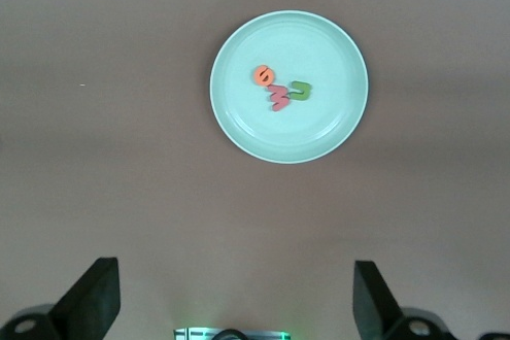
Q1. Q: fingertip offset to the green plate at (331, 66) in gripper frame?
1. 0.10 meters to the right, then 0.09 meters up, then 0.36 meters forward
2. 0.10 meters to the left, then 0.09 meters down, then 0.36 meters forward
3. 0.10 meters to the right, then 0.09 meters down, then 0.36 meters forward
4. 0.10 meters to the left, then 0.09 meters up, then 0.36 meters forward
A1. 1

